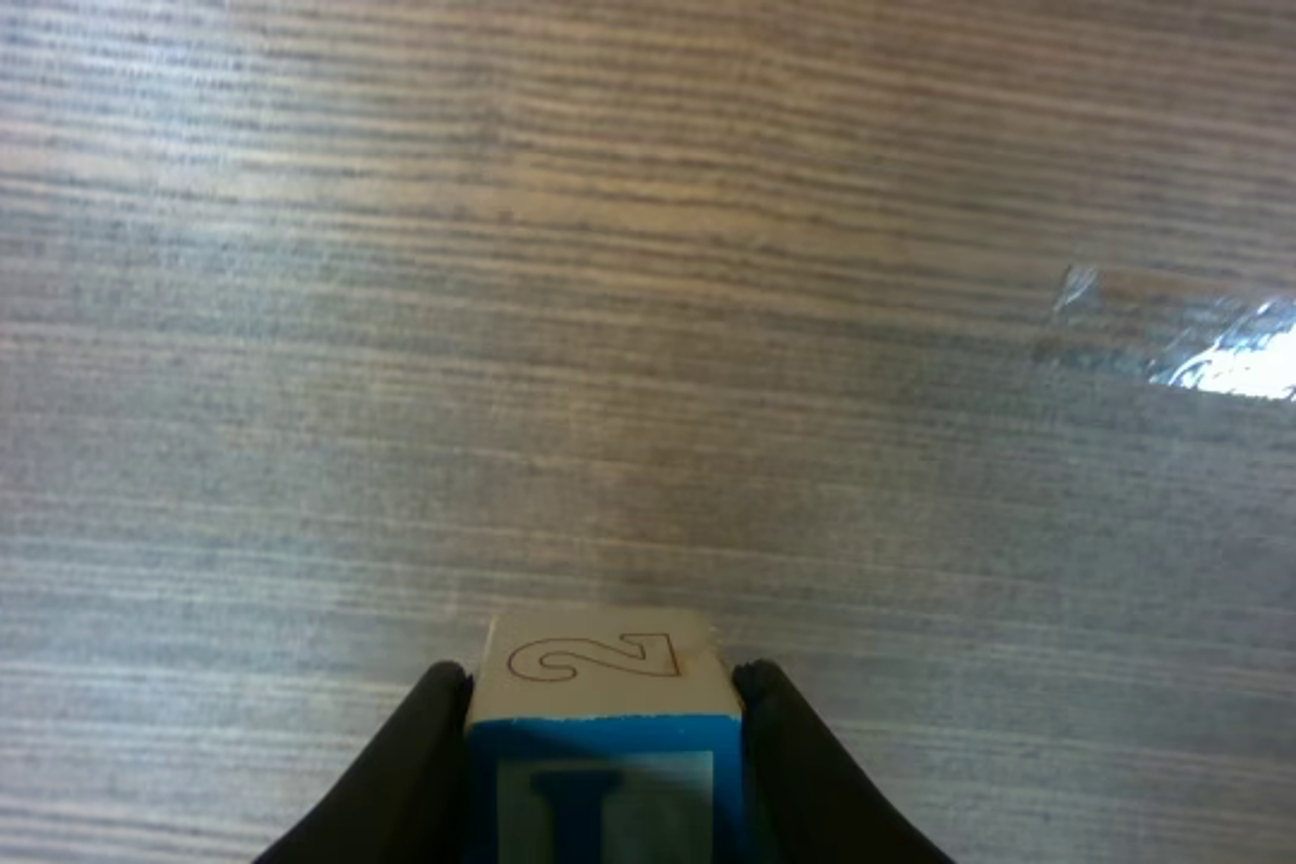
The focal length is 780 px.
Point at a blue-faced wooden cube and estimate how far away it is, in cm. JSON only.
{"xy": [603, 709], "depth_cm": 8.0}
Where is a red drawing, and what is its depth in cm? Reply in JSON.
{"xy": [541, 661], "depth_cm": 9.1}
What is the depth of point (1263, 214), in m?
0.133
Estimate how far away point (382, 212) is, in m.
0.131
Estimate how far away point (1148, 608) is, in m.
0.151
